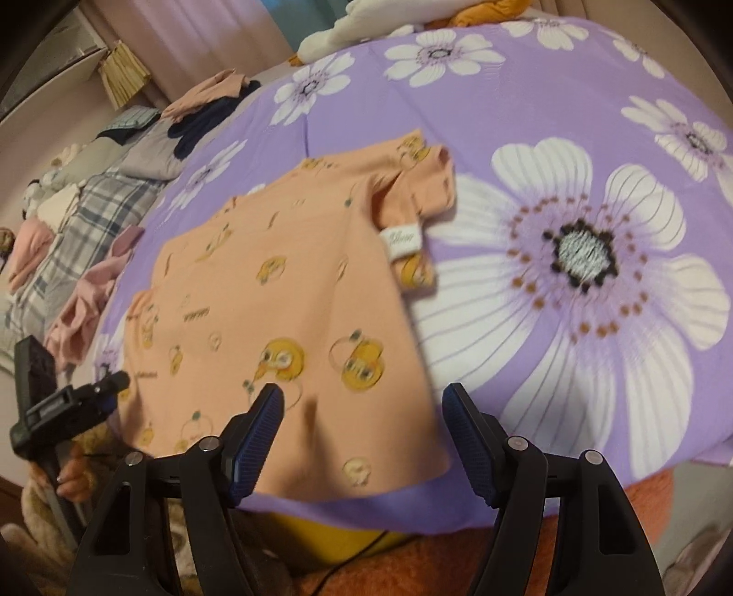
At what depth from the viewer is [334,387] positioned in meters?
0.130

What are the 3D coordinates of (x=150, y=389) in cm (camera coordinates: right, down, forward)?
(-20.2, 7.1, 20.2)

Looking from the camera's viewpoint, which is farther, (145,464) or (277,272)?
(277,272)

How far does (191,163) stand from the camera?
2.134 feet

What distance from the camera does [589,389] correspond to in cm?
9.2

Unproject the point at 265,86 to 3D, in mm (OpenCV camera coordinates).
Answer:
(-285, -643, 566)

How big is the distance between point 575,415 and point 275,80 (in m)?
0.889

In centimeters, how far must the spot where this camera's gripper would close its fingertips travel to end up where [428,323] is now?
4.5

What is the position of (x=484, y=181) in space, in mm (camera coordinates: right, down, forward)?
(85, -96, 176)

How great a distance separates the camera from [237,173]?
1.344 feet

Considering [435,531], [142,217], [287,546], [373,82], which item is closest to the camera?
[435,531]

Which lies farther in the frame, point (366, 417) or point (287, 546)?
point (287, 546)

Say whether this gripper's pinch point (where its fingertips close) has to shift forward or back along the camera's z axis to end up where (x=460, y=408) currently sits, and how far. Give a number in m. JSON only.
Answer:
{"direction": "back", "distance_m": 0.037}

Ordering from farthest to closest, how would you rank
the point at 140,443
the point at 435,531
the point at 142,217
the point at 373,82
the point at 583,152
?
the point at 142,217, the point at 373,82, the point at 140,443, the point at 583,152, the point at 435,531

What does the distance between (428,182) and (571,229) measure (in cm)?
10.0

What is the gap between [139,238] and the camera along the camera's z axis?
0.569 m

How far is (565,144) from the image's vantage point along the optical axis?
16.5 centimetres

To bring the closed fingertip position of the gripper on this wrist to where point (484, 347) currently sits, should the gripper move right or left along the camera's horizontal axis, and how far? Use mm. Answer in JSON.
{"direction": "right", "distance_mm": 54}

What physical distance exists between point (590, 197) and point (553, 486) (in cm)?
17.7

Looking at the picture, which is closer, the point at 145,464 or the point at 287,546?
the point at 145,464

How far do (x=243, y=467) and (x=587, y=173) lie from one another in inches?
10.36

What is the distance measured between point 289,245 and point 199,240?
0.185 m

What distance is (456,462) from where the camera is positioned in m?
0.104

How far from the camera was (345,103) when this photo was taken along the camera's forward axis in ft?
1.251

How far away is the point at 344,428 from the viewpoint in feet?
0.395

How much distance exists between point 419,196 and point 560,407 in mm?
151

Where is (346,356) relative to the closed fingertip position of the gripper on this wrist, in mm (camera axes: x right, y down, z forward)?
(-10, -17, 3)
